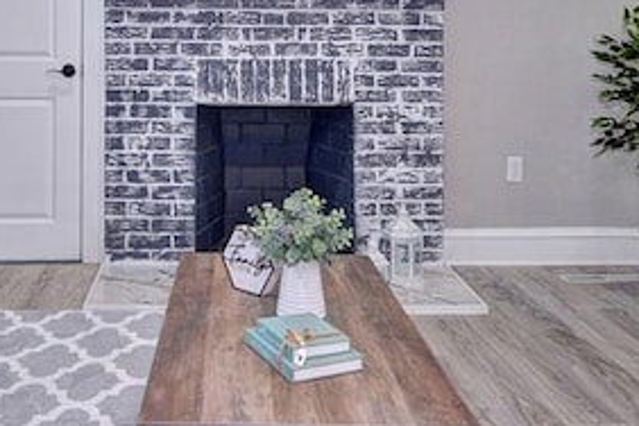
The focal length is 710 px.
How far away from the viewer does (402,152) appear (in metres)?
3.62

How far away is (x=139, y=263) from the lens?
348 centimetres

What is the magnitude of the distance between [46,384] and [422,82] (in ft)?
7.40

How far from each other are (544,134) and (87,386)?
2.66 meters

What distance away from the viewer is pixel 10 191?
3.44 meters

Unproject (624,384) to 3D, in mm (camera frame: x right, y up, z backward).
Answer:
(973, -539, -2623)

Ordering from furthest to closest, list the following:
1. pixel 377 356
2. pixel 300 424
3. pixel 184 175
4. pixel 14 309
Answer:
pixel 184 175, pixel 14 309, pixel 377 356, pixel 300 424

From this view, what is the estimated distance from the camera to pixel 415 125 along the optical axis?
362 cm

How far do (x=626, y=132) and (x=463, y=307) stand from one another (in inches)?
46.1

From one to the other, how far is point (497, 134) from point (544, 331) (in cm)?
118

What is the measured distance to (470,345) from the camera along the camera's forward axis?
2.87 m

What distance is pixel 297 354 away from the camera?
143 cm

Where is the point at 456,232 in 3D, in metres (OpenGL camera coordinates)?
(0.68, -0.08, -3.87)

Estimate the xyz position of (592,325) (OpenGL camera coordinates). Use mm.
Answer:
(1068, -427, -3158)

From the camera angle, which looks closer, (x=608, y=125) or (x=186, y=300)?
(x=186, y=300)

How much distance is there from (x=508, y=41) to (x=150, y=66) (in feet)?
6.05

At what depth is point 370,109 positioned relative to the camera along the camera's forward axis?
11.7 ft

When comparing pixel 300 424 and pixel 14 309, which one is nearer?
pixel 300 424

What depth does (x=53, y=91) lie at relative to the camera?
134 inches

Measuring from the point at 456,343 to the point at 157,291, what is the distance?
127 cm

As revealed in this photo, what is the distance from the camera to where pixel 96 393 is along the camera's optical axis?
226 cm

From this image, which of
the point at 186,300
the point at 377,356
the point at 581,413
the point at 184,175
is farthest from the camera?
the point at 184,175

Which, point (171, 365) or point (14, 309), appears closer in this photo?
point (171, 365)
